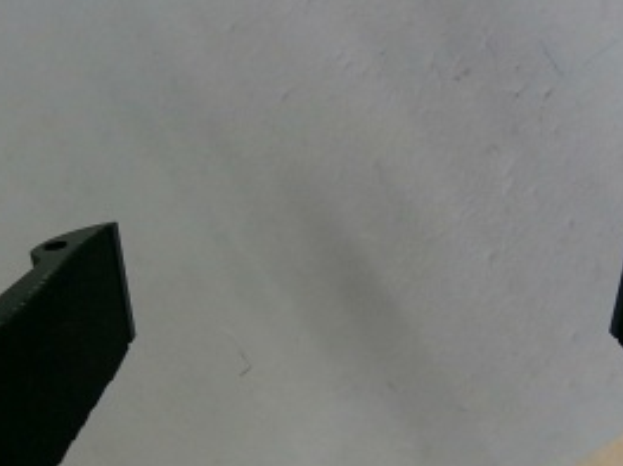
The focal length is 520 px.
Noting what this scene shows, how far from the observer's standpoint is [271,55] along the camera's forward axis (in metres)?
0.18

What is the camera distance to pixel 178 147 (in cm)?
17.9

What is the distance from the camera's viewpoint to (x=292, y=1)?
0.17m

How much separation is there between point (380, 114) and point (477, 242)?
0.184 feet

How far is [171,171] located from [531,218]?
0.13m

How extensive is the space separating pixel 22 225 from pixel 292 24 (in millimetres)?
117

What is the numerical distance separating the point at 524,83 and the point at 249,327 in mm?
128

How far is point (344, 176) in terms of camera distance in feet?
0.59

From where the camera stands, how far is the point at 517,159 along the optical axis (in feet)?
0.58

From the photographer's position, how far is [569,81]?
175mm

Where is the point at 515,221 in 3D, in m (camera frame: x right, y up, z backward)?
(0.071, 0.004, -0.179)

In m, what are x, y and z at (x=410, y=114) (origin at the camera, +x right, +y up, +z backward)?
(0.034, 0.041, -0.177)

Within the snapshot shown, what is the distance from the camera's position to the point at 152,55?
0.18 metres

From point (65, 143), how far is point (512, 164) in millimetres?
155

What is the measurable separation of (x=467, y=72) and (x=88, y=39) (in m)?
0.13

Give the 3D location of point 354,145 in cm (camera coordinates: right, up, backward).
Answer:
(1.5, 3.0, -17.8)

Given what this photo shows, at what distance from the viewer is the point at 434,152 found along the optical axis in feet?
0.58

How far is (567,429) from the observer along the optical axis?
0.19m
